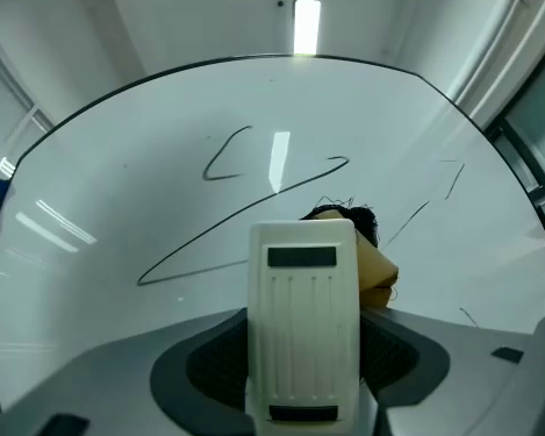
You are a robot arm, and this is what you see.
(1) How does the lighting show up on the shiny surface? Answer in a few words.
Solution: As bright glare streaks
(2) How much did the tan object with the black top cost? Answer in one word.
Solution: Unknown
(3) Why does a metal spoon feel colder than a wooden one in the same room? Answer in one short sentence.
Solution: Metal carries heat away from your hand faster than wood does.
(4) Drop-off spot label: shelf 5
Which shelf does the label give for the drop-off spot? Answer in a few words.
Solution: Shelf 5
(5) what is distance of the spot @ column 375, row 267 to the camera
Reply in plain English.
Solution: About 3.3 in from the camera.
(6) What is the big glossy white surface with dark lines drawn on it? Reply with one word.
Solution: Whiteboard
